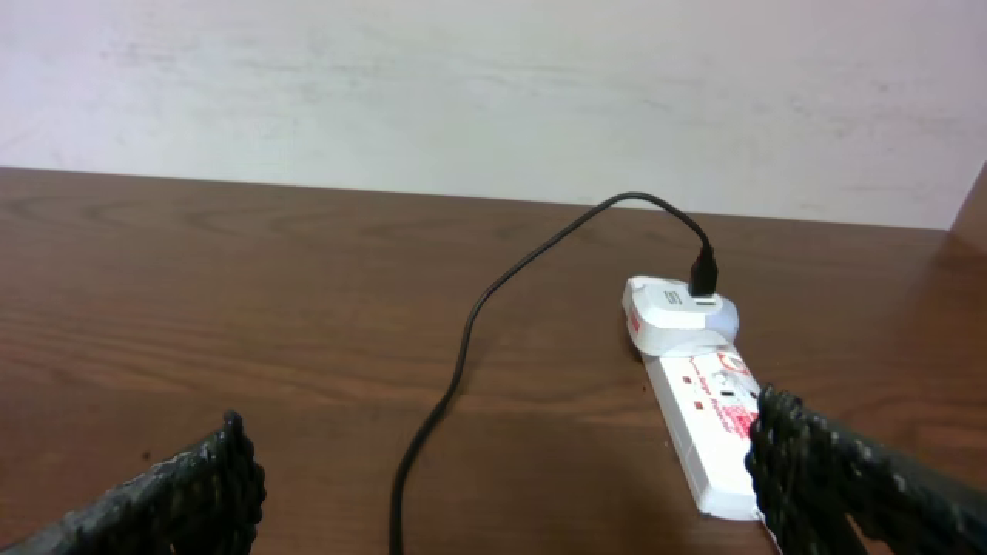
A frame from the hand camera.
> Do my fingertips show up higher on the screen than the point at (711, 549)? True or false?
true
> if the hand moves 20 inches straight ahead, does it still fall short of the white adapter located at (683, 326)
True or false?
false
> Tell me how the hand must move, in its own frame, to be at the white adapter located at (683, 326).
4.9 inches to the right; 3.7 inches down; 8.2 inches forward
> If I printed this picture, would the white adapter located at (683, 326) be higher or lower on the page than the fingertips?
higher
